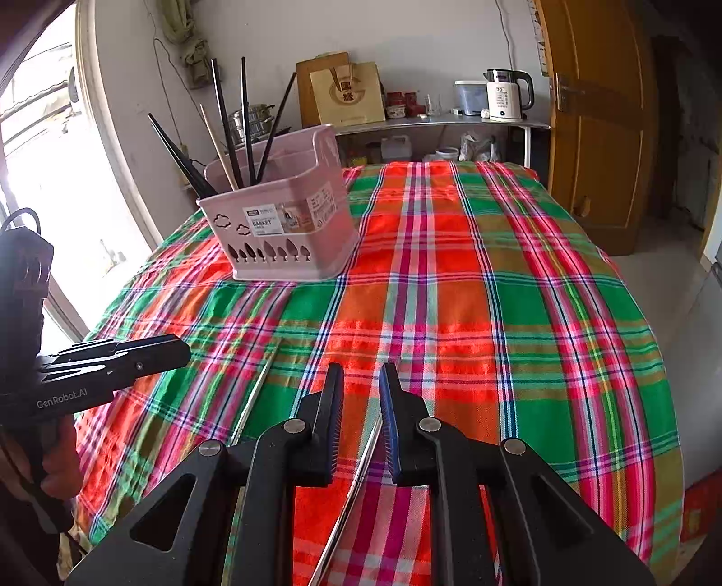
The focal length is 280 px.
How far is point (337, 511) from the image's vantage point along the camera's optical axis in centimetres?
12.2

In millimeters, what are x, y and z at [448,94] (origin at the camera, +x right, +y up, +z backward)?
(480, 1111, -1120)

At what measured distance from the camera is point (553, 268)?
0.717 ft

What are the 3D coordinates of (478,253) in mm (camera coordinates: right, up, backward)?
(119, 49, -256)

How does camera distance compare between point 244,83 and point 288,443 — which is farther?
point 244,83

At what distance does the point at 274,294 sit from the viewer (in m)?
0.273

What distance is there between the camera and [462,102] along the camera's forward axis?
101.3 cm

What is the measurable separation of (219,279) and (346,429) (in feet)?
0.829

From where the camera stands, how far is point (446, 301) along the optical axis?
0.219m

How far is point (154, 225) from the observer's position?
43.73 inches

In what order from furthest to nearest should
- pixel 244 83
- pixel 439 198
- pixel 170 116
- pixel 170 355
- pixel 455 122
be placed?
pixel 170 116
pixel 455 122
pixel 439 198
pixel 244 83
pixel 170 355

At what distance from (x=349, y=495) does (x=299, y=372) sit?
99 mm

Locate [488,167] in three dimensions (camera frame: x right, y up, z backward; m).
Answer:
(0.249, 0.260, -0.448)

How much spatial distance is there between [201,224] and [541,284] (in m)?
0.614

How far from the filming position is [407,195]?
39.7 centimetres

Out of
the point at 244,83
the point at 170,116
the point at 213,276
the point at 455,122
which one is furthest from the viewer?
the point at 170,116

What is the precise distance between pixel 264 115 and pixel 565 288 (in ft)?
4.920

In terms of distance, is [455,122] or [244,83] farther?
[455,122]

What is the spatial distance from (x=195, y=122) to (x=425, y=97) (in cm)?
133.0

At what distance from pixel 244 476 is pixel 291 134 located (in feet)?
1.041

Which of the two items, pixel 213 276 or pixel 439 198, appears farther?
pixel 439 198

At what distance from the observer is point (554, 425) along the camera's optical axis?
0.127m

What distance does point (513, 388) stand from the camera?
153mm
